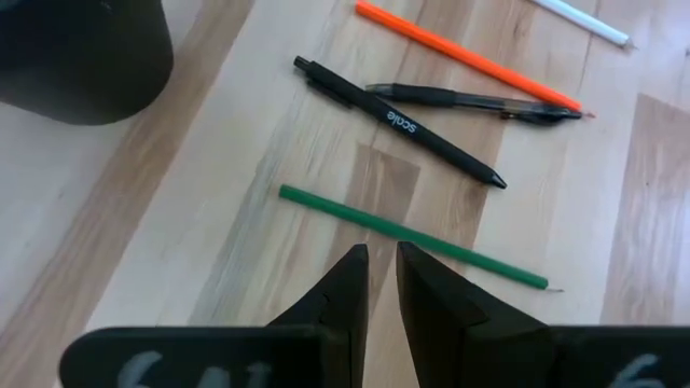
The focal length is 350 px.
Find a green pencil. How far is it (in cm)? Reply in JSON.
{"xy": [293, 194], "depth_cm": 19.4}
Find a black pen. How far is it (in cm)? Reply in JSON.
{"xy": [327, 81], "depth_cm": 20.5}
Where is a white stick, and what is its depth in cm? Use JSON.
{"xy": [593, 25], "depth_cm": 24.8}
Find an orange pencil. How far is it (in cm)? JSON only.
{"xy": [408, 28], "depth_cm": 22.4}
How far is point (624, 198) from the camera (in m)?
0.226
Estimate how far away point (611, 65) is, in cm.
24.8
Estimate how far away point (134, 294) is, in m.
0.174
